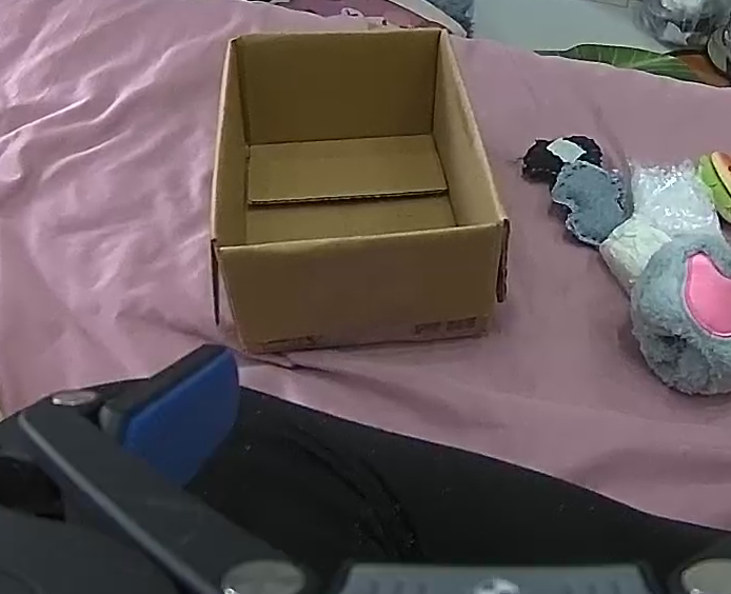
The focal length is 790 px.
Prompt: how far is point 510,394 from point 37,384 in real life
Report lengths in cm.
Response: Looks like 27.9 cm.

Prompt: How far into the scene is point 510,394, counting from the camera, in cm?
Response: It's 44.0 cm away.

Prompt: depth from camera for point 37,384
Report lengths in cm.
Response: The depth is 44.1 cm.

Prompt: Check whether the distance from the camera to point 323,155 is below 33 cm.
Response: no

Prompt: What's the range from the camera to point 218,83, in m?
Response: About 0.606 m from the camera.

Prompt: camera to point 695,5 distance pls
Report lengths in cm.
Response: 126.5 cm or so.

